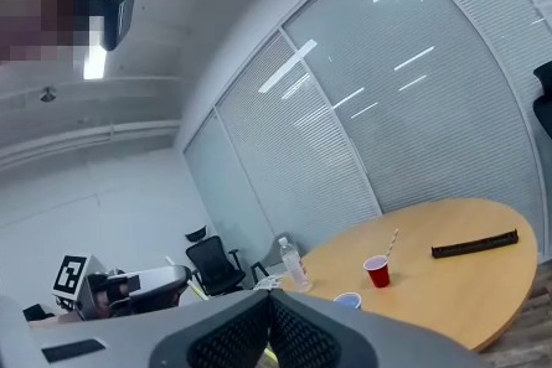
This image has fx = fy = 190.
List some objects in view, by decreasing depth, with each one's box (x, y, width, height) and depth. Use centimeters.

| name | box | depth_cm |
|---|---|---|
| black office chair | [186, 235, 60, 61] | 242.7 |
| white cloth | [253, 274, 32, 16] | 159.3 |
| clear plastic bottle | [279, 237, 34, 55] | 67.3 |
| red plastic cup | [363, 255, 27, 32] | 51.1 |
| blue cup | [334, 292, 28, 18] | 41.1 |

